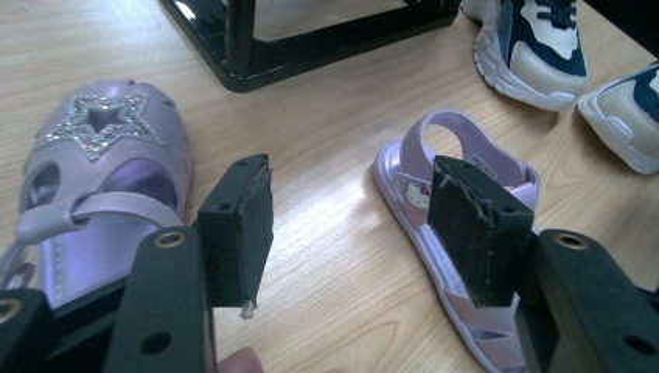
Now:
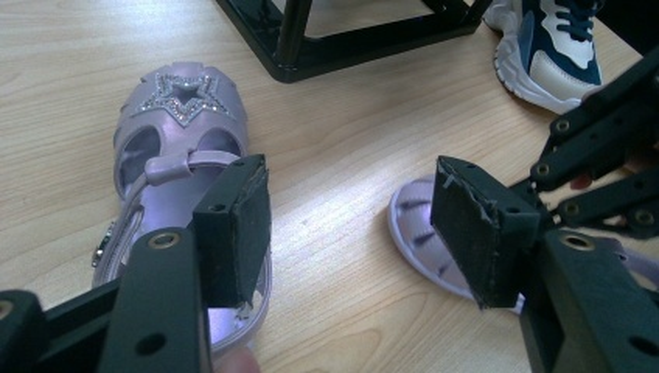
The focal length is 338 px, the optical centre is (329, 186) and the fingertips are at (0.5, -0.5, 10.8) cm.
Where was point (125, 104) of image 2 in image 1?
[38, 133]
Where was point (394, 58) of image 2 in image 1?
[362, 57]
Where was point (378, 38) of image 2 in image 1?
[344, 36]
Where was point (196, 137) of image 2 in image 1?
[104, 174]
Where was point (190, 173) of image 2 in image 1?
[75, 226]
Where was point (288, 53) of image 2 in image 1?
[238, 60]
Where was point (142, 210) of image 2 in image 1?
[27, 269]
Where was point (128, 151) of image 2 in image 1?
[35, 189]
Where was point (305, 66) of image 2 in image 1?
[260, 72]
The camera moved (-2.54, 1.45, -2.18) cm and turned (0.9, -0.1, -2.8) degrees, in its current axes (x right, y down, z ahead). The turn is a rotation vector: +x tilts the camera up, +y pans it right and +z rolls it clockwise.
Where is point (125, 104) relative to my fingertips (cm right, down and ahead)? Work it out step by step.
Same point in image 1: (38, 133)
Lens distortion: small
With the camera's turn undone = (38, 133) rotated by (-0.9, 0.1, 2.8) degrees = (43, 124)
Parallax in x = 43 − 125 = -82 px
Pixels from centre = 43 − 329 = -286 px
Depth = (focal length × move right − pixels from centre × move ahead) / parallax = (338 × (-2.54) − (-286) × (-2.18)) / (-82) = (-858.52 − 623.48) / (-82) = -1482 / (-82) = 18.1 cm
Right of the camera = (x − centre x) × depth / focal length = (125 − 329) × 18.1 / 338 = -10.9 cm
Down from the camera = (y − centre y) × depth / focal length = (104 − 186) × 18.1 / 338 = -4.4 cm
From the fingertips = (right, down, depth) − fingertips = (-10.9, -4.4, 18.1) − (0.5, -0.5, 10.8) = (-11.4, -3.9, 7.3) cm
Would the fingertips close on that exact spot? no
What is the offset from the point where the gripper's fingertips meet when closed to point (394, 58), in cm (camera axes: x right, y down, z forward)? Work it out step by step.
Same point in image 1: (362, 57)
Lens distortion: small
With the camera's turn undone = (362, 57) rotated by (-0.9, 0.1, 2.8) degrees = (369, 65)
Parallax in x = 369 − 394 = -25 px
Pixels from centre = 369 − 329 = 40 px
Depth = (focal length × move right − pixels from centre × move ahead) / parallax = (338 × (-2.54) − 40 × (-2.18)) / (-25) = (-858.52 − (-87.2)) / (-25) = -771.32 / (-25) = 30.9 cm
Right of the camera = (x − centre x) × depth / focal length = (394 − 329) × 30.9 / 338 = 5.9 cm
Down from the camera = (y − centre y) × depth / focal length = (58 − 186) × 30.9 / 338 = -11.7 cm
From the fingertips = (right, down, depth) − fingertips = (5.9, -11.7, 30.9) − (0.5, -0.5, 10.8) = (5.4, -11.2, 20.1) cm
Would the fingertips close on that exact spot? no
